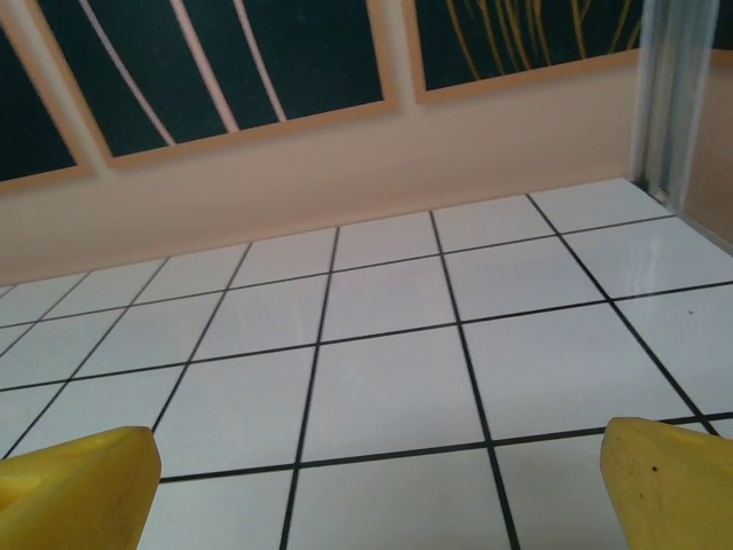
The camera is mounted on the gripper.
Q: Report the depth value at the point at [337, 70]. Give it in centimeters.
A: 45.1 centimeters or so.
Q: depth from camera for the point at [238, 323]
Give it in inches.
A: 14.4 inches from the camera.
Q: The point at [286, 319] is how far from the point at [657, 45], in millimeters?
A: They're about 425 millimeters apart.
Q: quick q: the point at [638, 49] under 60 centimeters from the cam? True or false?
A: True
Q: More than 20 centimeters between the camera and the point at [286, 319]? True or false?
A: True
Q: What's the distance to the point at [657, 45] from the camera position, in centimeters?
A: The point at [657, 45] sits about 42.1 centimeters away.
